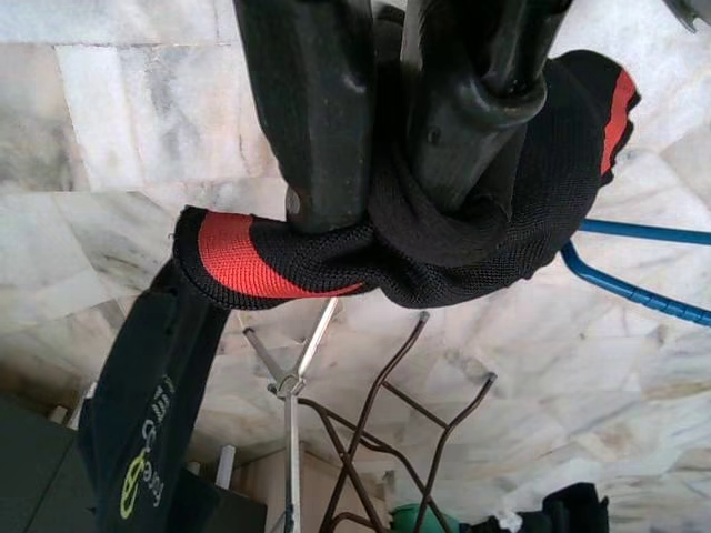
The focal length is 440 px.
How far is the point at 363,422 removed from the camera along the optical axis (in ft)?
3.93

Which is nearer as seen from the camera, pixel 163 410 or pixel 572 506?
pixel 163 410

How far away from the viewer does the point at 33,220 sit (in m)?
1.05

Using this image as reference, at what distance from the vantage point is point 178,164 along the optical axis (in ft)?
3.10

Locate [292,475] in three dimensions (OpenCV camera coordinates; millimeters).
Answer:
(-124, 394, 859)

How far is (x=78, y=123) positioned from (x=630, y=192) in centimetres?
119.6

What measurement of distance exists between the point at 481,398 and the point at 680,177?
0.83m

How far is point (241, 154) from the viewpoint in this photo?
0.93 m

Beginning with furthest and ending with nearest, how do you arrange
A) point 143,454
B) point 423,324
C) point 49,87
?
point 423,324 → point 49,87 → point 143,454

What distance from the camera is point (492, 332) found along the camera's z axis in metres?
1.32

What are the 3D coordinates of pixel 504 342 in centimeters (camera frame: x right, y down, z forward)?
(45.5, 21.0, 135.2)

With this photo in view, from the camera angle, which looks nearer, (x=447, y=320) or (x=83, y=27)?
(x=83, y=27)

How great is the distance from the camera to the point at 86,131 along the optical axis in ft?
2.93

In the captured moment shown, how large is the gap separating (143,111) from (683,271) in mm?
1356

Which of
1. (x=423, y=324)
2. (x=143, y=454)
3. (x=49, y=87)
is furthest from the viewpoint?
(x=423, y=324)

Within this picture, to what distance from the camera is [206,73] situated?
0.82 metres

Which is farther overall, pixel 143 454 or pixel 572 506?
pixel 572 506

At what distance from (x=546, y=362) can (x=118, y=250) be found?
1.30 meters

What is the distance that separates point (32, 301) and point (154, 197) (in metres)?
0.58

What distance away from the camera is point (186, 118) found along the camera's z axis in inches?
34.43

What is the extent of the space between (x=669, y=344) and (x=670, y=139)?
2.474ft

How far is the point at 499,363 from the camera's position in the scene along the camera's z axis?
1.42 meters

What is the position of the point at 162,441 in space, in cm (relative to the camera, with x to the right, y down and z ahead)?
(-28.0, 24.2, 63.5)
